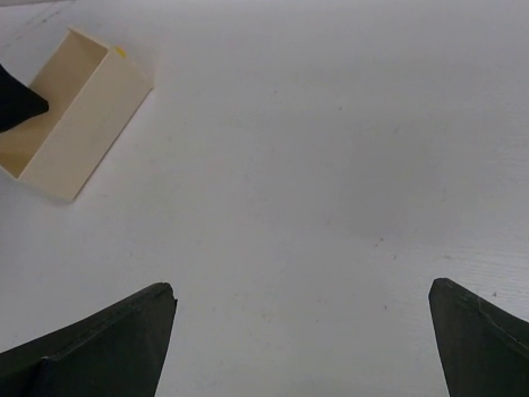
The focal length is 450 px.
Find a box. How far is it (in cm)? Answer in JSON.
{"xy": [94, 90], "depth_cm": 45.6}
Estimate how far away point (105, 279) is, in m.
0.466
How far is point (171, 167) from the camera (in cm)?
47.8
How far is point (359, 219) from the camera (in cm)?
39.8
